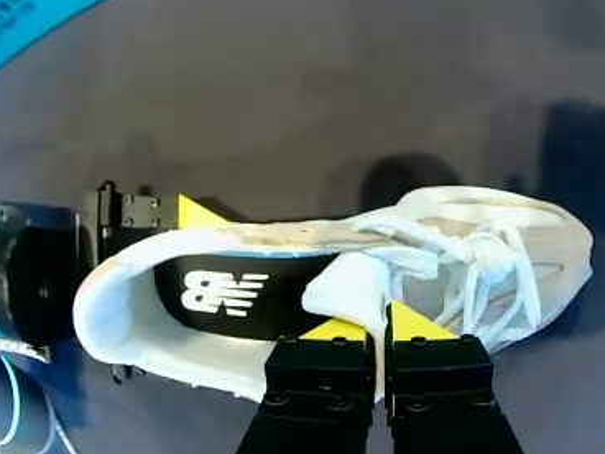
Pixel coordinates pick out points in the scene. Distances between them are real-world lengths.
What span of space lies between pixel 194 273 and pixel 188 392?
13.4 cm

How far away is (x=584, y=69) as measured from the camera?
18.2 centimetres

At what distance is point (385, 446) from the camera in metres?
0.236

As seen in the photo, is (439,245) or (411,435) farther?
(439,245)

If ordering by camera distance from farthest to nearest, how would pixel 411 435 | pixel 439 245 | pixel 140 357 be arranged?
pixel 140 357 > pixel 439 245 > pixel 411 435

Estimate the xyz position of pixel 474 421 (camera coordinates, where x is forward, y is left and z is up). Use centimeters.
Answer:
(6.2, -3.4, -4.5)

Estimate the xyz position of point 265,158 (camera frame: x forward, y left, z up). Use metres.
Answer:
(0.236, 0.026, 0.046)

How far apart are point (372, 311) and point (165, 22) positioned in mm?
284

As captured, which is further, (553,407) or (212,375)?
(553,407)

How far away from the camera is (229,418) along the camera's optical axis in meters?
0.260

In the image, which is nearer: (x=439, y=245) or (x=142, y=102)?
(x=439, y=245)

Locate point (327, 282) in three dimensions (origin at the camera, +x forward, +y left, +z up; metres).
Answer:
(0.123, -0.009, -0.020)

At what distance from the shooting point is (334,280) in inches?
4.80

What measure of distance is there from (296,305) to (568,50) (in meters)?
0.274

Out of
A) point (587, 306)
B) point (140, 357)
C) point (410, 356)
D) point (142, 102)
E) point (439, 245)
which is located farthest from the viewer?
point (142, 102)

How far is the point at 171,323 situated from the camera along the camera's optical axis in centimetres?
21.1

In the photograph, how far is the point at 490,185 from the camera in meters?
0.207

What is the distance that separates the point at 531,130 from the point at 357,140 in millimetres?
126

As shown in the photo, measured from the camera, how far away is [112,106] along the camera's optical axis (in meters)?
0.262

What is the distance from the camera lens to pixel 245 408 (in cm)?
25.6

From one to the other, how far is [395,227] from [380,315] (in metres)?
0.035

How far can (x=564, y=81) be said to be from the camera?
0.187 meters

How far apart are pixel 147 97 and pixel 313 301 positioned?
0.230 m
